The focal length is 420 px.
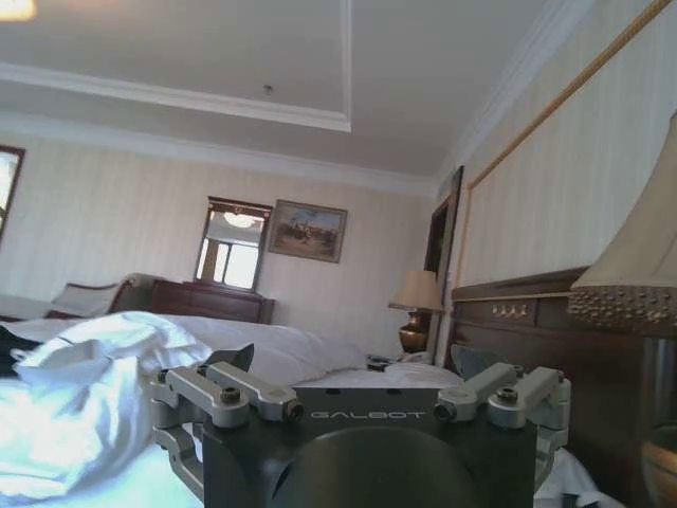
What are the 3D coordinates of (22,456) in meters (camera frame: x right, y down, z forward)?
(-0.624, 0.401, 0.824)

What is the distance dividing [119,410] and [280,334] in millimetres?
918

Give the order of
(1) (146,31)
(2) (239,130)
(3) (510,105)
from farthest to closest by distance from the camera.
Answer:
(2) (239,130)
(1) (146,31)
(3) (510,105)

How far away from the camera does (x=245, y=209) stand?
4500 mm

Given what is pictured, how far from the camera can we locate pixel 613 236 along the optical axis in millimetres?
1198

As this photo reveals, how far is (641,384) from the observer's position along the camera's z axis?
923 millimetres

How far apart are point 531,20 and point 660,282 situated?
6.828ft

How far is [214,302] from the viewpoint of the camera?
400.6 centimetres

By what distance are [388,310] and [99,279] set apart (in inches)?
124.47

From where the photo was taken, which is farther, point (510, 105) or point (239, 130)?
point (239, 130)

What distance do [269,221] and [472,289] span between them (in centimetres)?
271.8

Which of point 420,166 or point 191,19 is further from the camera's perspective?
point 420,166

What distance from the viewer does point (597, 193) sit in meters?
1.320

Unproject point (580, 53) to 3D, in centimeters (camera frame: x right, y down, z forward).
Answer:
(96.7, -79.9, 161.5)

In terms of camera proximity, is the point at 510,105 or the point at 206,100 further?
the point at 206,100

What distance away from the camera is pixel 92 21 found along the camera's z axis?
9.329 ft

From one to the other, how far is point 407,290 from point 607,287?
2.616m

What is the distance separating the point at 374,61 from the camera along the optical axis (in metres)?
2.595

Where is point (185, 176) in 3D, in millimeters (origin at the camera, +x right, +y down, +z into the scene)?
(-1658, -901, 4625)

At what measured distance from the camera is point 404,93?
9.541 ft

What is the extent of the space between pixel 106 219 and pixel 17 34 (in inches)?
75.61

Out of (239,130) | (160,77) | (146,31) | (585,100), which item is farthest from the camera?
(239,130)

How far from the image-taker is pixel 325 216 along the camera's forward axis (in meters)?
4.516
